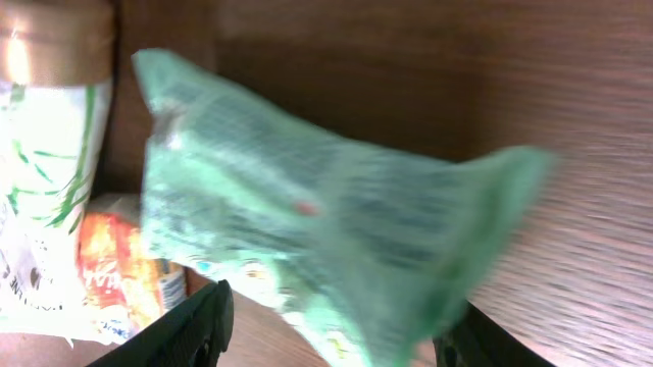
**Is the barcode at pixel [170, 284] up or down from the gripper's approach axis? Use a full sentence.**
For pointing at the barcode at pixel [170, 284], the required vertical shift in the gripper's frame is down.

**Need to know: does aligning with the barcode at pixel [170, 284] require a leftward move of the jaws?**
yep

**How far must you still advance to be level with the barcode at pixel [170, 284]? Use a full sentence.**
Depth-wise, along the approach, the barcode at pixel [170, 284] lies in front of the fingers by 44 millimetres.

